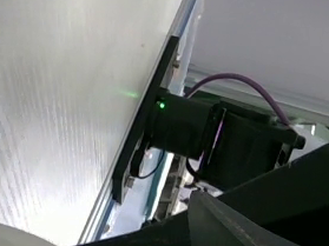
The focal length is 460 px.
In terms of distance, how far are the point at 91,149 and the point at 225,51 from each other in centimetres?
59.4

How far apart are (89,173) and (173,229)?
172mm

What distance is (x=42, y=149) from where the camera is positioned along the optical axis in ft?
0.753

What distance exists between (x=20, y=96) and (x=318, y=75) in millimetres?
772

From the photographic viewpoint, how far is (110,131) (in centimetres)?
38.2

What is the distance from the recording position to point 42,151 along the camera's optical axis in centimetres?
23.1

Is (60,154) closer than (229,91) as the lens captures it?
Yes

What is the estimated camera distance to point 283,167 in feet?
0.656

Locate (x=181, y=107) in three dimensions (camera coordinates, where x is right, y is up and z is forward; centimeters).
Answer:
(1.4, 1.6, 50.6)

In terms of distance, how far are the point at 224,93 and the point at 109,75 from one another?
0.566 metres

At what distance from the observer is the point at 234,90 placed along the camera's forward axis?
869 millimetres

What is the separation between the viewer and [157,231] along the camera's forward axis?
193 mm

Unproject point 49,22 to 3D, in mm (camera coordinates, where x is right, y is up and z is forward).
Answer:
(-49, 42, 194)

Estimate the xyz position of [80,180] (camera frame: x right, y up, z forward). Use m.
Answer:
(-0.062, -0.042, 0.332)

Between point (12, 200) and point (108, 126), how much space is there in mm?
168

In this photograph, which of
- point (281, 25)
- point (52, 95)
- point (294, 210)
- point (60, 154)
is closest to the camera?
point (294, 210)

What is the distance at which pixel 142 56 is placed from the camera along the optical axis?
0.429m

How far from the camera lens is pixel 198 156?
0.500 meters

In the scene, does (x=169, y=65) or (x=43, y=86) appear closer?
(x=43, y=86)

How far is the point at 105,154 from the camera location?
0.393m

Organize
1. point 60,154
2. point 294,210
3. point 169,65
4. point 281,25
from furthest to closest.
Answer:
point 281,25 → point 169,65 → point 60,154 → point 294,210

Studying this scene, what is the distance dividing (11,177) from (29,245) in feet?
0.153

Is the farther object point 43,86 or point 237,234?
point 43,86
